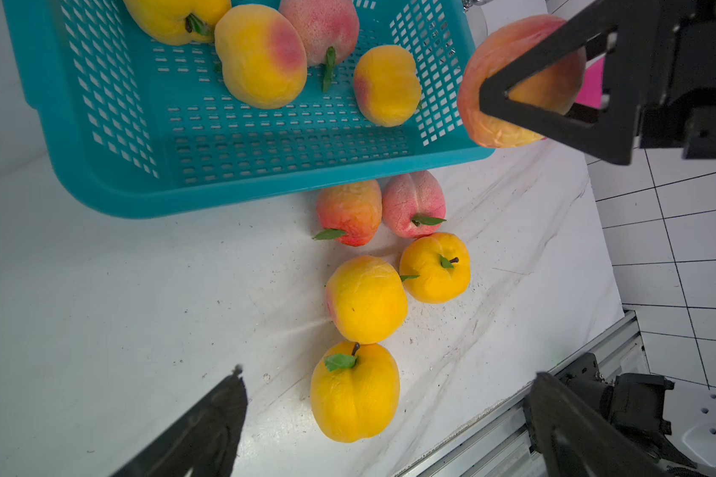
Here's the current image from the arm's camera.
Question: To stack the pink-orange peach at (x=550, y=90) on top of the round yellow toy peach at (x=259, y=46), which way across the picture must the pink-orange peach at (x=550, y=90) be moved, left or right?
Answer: Left

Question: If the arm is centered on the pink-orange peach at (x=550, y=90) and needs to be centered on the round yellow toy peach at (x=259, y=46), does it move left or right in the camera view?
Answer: Left

